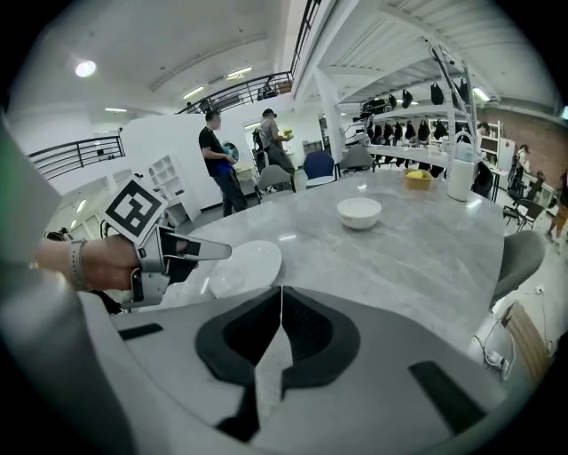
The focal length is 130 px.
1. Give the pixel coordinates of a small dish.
(359, 213)
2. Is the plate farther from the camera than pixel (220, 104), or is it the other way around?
pixel (220, 104)
